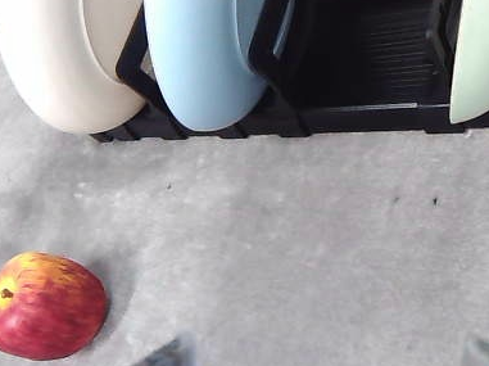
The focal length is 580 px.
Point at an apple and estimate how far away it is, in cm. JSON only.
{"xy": [41, 306], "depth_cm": 37.3}
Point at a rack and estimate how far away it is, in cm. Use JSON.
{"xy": [379, 58], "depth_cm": 38.4}
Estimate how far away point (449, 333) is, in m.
0.296
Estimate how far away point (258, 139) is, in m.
0.415
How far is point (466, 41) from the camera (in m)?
0.213
